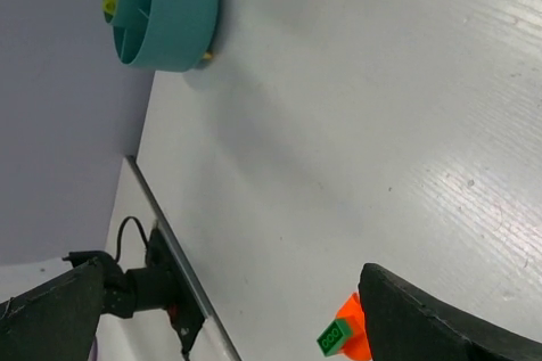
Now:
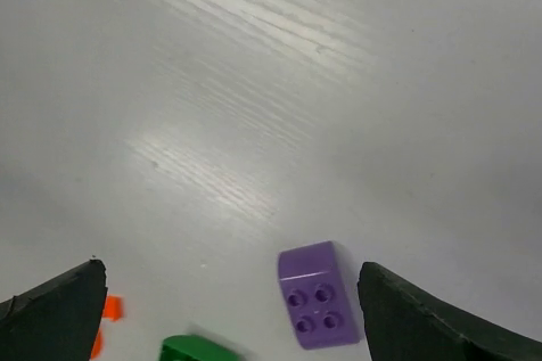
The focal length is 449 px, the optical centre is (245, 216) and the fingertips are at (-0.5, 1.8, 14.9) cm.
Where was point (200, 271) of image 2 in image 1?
[501, 303]
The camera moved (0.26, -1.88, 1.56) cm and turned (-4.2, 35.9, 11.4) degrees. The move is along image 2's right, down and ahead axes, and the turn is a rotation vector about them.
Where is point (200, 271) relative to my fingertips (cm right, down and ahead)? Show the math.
Match in image 1: (501, 303)
Lens distortion: small
Corrected for the turn = (501, 303) rotated by (4.2, -35.9, -11.4) degrees = (204, 241)
Disparity in y = 241 - 271 = -30 px
Pixels from centre = 241 - 216 = 25 px
Depth = (focal length × move down - pixels from centre × move ahead) / disparity = (449 × (-1.88) - 25 × 1.56) / (-30) = (-844.12 - 39) / (-30) = -883.12 / (-30) = 29.4 cm
Right of the camera = (x - centre x) × depth / focal length = (200 - 245) × 29.4 / 449 = -2.9 cm
Down from the camera = (y - centre y) × depth / focal length = (271 - 216) × 29.4 / 449 = 3.6 cm
From the fingertips = (right, down, depth) - fingertips = (-2.9, 3.6, 29.4) - (-0.5, 1.8, 14.9) = (-2.4, 1.8, 14.5) cm
If I closed now, would that point be between the fingertips? no
